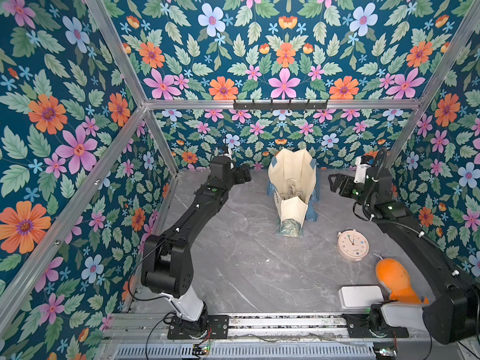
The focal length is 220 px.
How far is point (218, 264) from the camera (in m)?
0.909
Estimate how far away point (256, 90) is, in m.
0.912
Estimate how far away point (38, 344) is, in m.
0.541
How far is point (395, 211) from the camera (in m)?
0.557
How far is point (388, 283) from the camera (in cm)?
78.3
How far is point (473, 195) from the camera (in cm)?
73.8
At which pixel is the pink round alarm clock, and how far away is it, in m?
(353, 244), 0.925 m
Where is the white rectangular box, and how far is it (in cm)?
(351, 297), 78.5 cm
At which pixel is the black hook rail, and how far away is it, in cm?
(264, 106), 93.9 cm
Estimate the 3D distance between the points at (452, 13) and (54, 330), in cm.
151.4
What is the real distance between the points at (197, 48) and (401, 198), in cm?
114.5
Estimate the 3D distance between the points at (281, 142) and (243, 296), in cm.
73.4
